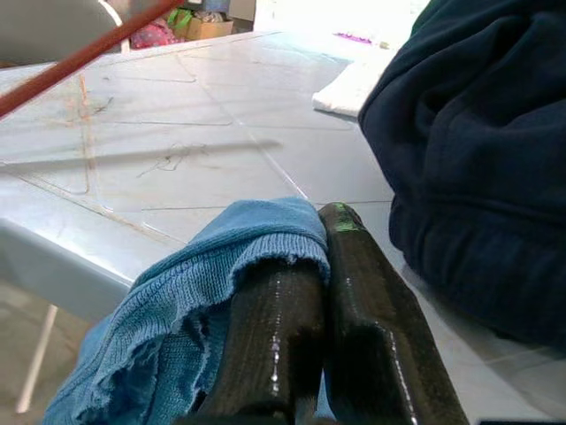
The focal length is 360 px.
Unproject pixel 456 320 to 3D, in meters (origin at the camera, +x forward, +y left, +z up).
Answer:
(0.152, -0.073, -0.046)

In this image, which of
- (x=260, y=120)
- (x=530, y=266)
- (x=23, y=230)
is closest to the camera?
(x=530, y=266)

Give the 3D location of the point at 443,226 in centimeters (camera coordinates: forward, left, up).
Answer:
(14.4, -6.4, -0.6)

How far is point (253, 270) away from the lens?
0.216ft

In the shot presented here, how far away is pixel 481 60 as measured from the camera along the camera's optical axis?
0.137m

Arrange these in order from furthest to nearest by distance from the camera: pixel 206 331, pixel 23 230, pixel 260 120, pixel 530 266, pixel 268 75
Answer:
1. pixel 268 75
2. pixel 260 120
3. pixel 23 230
4. pixel 530 266
5. pixel 206 331

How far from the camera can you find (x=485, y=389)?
129mm

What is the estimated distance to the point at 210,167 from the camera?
0.778 ft

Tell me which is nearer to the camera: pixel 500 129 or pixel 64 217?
pixel 500 129

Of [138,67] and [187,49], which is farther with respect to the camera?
[187,49]

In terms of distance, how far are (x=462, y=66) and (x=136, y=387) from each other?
0.156 metres

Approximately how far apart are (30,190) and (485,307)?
0.222m

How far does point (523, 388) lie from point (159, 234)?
0.534 ft

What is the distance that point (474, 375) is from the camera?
13.2 cm

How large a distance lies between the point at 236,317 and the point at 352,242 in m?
0.028

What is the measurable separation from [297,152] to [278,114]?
0.080 m

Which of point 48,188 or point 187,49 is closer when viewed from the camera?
point 48,188

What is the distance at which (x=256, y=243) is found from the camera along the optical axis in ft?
0.225

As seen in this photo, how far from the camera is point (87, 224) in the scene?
17.3cm

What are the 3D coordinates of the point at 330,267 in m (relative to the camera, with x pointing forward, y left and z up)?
(0.070, -0.009, -0.011)

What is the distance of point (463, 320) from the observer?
153 millimetres

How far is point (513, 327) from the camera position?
137 millimetres

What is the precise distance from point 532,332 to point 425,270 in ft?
0.141
